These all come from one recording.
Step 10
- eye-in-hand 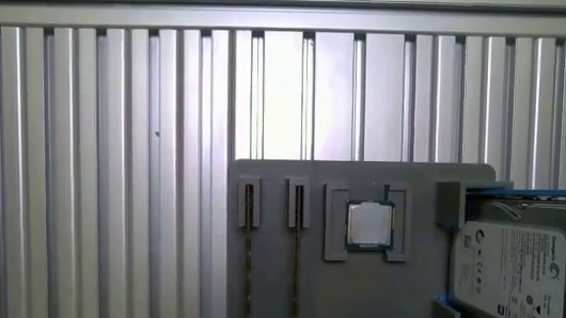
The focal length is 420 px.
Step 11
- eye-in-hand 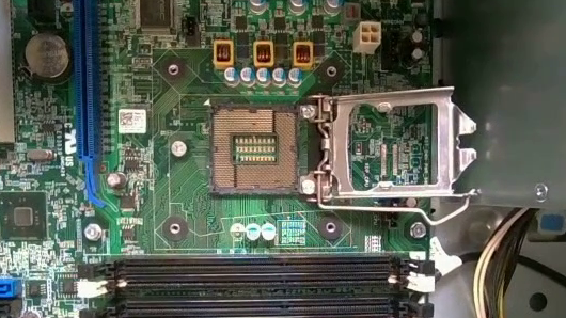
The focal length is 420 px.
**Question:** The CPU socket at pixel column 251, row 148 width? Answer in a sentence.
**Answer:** The CPU socket at pixel column 251, row 148 is roughly 41 millimeters across.

